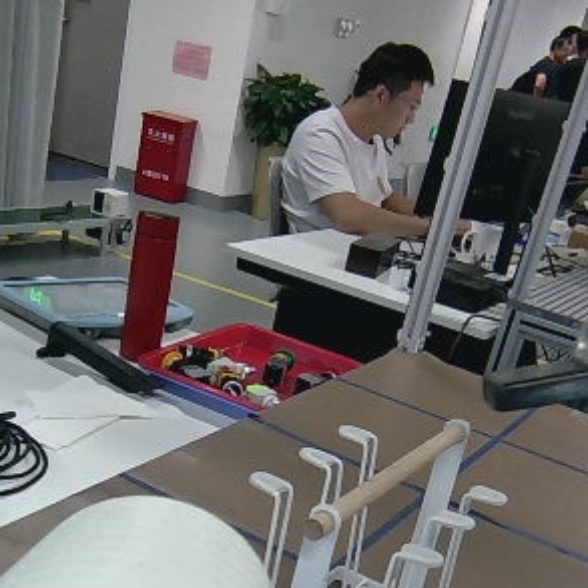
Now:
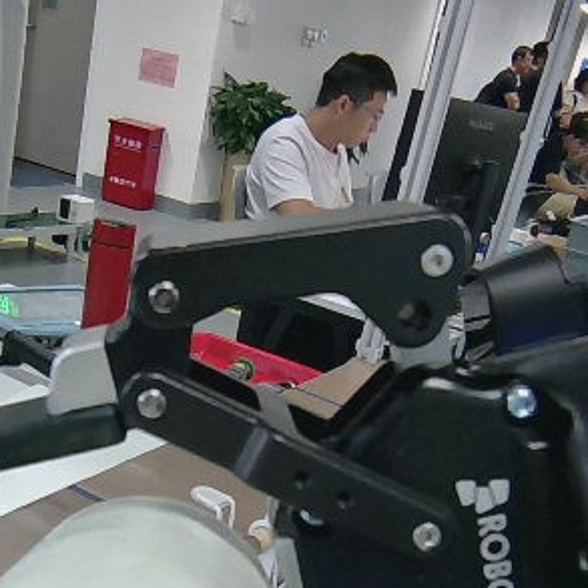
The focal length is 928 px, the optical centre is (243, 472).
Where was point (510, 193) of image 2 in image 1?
[551, 184]
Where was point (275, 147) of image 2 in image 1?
[314, 139]
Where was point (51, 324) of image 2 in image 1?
[94, 315]
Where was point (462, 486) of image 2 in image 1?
moved
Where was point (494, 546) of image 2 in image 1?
moved
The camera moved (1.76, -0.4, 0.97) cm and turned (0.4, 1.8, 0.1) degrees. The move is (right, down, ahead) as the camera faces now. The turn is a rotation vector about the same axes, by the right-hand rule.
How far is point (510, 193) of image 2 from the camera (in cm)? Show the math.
Match in image 1: (551, 184)
Lens distortion: small
Corrected for the turn = (551, 184) rotated by (-0.4, -1.8, -0.1) degrees = (518, 193)
Shift in x = 518 − 510 = 8 px, too small to triangulate
Depth ≈ 175.7 cm
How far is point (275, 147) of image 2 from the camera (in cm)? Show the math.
Match in image 1: (314, 139)
Lens distortion: small
Corrected for the turn = (314, 139) rotated by (-0.4, -1.8, -0.1) degrees = (284, 147)
Shift in x = 284 − 275 = 9 px, too small to triangulate
Depth ≈ 257.4 cm
